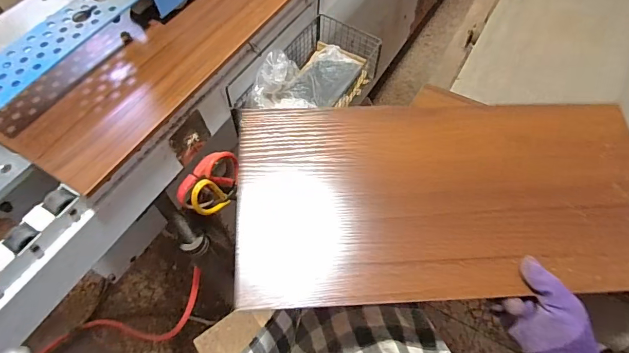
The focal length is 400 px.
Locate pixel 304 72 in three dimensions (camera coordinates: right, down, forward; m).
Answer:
(-0.017, -0.184, 0.708)

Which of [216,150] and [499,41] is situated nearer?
[216,150]

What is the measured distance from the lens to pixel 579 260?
0.45 meters

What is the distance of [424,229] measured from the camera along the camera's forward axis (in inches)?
18.19

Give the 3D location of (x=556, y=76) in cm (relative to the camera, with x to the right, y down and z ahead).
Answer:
(51.1, -21.2, 82.5)

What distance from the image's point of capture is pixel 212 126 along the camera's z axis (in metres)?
0.61

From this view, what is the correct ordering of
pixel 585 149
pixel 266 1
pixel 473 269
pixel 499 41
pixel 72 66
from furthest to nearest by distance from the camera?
pixel 499 41, pixel 266 1, pixel 72 66, pixel 585 149, pixel 473 269

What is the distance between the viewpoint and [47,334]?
4.433 feet

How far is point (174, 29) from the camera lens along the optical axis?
598mm

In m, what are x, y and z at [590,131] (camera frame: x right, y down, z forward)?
(0.350, -0.057, 0.498)

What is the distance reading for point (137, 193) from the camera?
534 mm

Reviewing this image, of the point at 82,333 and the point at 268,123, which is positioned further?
the point at 82,333

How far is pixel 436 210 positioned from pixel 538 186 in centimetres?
12.7

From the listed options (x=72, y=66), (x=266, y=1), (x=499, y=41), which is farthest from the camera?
(x=499, y=41)

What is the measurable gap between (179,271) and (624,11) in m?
1.47

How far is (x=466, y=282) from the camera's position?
435mm

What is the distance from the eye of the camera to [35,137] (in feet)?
1.65

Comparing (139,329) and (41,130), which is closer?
(41,130)

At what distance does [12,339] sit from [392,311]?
44.7 cm

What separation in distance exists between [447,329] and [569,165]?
895 millimetres

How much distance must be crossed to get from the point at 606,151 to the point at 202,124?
1.756ft

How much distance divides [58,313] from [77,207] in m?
1.13

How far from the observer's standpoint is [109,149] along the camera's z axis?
494 mm
